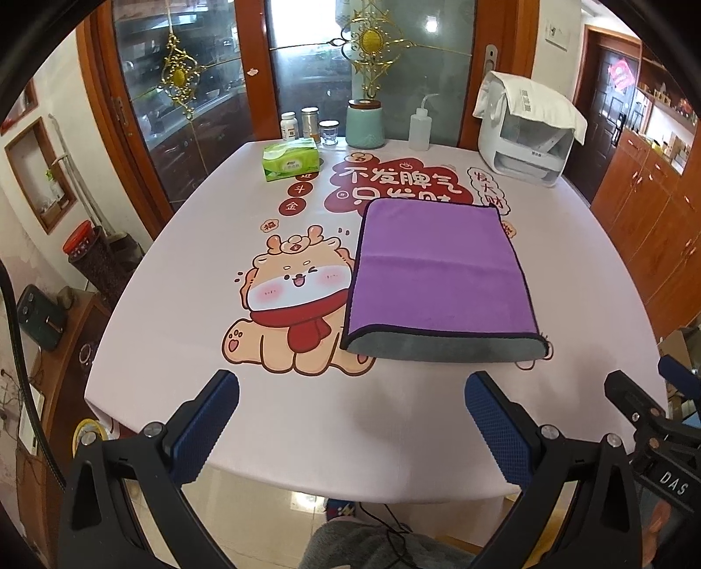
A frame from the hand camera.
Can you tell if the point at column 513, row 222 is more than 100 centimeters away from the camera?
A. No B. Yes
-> A. No
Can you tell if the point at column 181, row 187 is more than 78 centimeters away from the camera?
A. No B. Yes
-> B. Yes
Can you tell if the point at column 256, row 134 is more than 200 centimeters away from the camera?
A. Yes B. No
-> B. No
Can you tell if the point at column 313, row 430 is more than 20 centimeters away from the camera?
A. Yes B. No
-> A. Yes
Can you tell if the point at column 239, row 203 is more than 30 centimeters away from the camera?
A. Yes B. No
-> A. Yes
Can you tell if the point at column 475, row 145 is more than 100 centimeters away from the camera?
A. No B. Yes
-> A. No
